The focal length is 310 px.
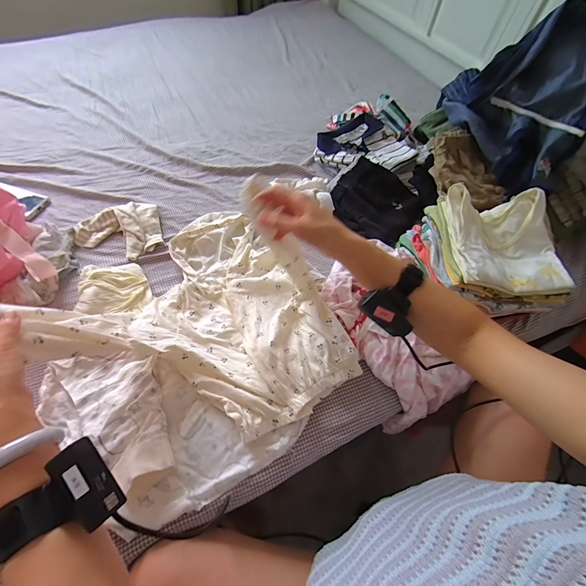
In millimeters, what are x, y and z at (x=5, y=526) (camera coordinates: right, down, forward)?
(-229, 186, 243)

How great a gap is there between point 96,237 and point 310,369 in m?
0.553

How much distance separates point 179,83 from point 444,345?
115.1 cm

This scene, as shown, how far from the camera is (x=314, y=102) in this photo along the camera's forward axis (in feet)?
3.358

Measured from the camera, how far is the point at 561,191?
0.734m

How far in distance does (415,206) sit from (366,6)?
108.0 centimetres

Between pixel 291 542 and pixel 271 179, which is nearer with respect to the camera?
pixel 291 542

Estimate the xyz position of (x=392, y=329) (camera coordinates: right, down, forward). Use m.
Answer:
(0.129, 0.048, 0.395)

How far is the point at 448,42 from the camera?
1.026 metres

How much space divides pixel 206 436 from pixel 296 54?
1.347 metres

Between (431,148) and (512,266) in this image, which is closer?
(512,266)

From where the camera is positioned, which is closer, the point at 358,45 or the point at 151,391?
the point at 151,391

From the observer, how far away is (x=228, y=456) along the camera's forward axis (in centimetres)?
47.5

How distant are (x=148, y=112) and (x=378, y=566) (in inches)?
46.37

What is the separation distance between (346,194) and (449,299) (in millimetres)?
431

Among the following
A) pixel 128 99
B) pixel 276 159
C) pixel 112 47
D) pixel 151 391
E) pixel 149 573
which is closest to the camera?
pixel 149 573

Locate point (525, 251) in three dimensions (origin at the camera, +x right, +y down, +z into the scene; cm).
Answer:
(45.4, -8.2, 59.6)

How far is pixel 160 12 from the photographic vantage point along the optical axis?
1.772 metres

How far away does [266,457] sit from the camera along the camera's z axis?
475 millimetres

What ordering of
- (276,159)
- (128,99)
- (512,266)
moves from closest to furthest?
(512,266) → (276,159) → (128,99)

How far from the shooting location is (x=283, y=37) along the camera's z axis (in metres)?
1.236

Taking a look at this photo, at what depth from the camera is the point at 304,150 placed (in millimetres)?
890

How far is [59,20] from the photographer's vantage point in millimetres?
1742
